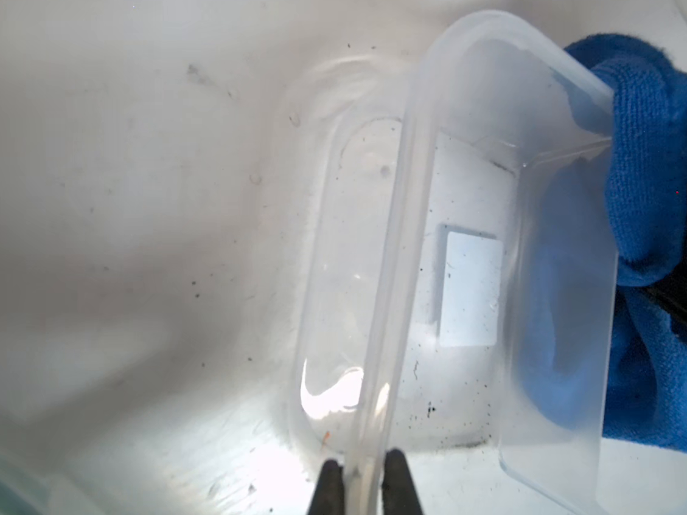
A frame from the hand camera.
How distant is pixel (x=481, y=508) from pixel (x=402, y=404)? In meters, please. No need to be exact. 0.07 meters
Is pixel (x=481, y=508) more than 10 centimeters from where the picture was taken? yes
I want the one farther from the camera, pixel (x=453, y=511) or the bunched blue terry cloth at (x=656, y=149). pixel (x=453, y=511)
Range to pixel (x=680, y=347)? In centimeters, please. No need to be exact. 15 centimeters
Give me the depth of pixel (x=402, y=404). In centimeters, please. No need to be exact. 16 centimeters
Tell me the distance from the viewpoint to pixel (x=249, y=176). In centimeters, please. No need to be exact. 13 centimeters
